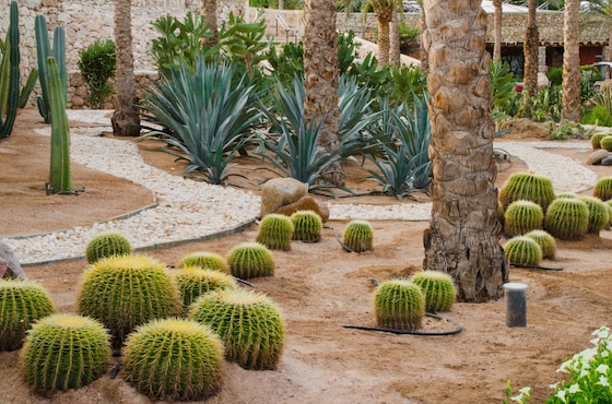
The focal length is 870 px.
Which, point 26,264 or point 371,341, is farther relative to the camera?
point 26,264

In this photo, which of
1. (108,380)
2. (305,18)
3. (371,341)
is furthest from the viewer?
(305,18)

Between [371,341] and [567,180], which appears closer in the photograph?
[371,341]

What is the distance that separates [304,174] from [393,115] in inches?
64.1

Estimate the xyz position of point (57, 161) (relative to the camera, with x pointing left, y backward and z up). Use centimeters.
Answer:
(267, -933, 44)

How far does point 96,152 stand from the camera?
12362mm

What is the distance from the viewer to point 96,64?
21.1 m

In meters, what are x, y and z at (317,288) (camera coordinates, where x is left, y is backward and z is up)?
(-0.09, -6.44, -0.65)

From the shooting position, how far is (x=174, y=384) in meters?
3.77

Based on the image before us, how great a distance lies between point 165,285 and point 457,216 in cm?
253

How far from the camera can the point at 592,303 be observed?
6.12 metres

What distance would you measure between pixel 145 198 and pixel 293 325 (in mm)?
4594

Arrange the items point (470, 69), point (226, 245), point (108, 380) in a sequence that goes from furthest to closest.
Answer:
1. point (226, 245)
2. point (470, 69)
3. point (108, 380)

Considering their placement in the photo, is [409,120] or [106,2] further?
[106,2]

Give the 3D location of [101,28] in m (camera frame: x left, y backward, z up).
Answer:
(6.13, -25.97, 5.18)

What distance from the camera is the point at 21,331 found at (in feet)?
14.0

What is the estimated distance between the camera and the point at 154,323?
157 inches

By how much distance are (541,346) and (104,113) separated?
51.9 feet

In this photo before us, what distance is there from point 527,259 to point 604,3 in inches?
1493

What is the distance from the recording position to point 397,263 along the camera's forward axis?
729 centimetres

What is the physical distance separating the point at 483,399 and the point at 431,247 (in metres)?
2.37

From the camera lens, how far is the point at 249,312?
431cm

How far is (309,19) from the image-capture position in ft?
37.5
